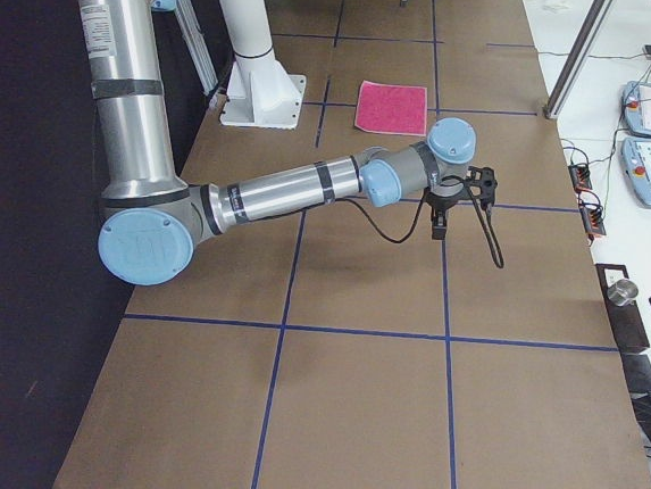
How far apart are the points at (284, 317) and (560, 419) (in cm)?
65.9
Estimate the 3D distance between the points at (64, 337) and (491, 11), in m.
1.904
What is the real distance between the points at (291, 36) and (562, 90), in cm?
104.9
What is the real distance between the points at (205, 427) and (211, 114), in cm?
98.1
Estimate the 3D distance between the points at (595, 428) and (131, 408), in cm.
100.3
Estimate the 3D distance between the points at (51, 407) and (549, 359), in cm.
114.3
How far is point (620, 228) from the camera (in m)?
1.308
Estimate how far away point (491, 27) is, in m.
1.757
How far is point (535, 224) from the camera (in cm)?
119.0
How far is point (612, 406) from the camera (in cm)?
91.7
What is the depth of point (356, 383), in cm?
94.6
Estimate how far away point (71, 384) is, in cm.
101.2
